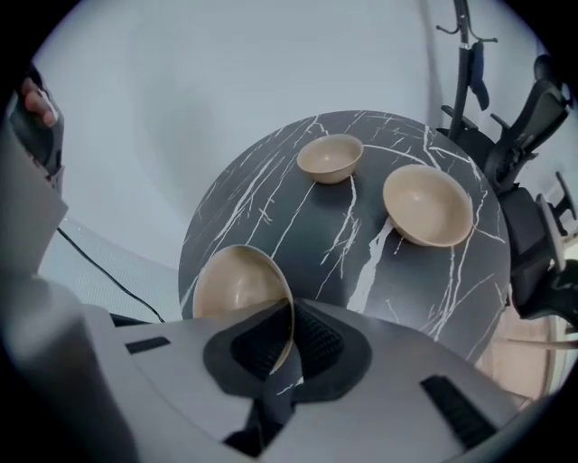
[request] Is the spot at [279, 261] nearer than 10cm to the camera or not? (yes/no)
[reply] No.
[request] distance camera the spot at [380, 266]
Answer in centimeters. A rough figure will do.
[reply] It's 16cm away.
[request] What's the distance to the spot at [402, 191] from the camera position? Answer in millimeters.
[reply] Maybe 153mm.
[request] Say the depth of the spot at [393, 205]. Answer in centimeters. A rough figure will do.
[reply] The spot at [393, 205] sits about 15cm away.
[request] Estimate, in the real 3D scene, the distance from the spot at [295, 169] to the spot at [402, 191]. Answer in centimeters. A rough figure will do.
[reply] It comes to 23cm.
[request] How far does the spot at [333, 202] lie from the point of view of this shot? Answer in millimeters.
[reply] Looks like 228mm.
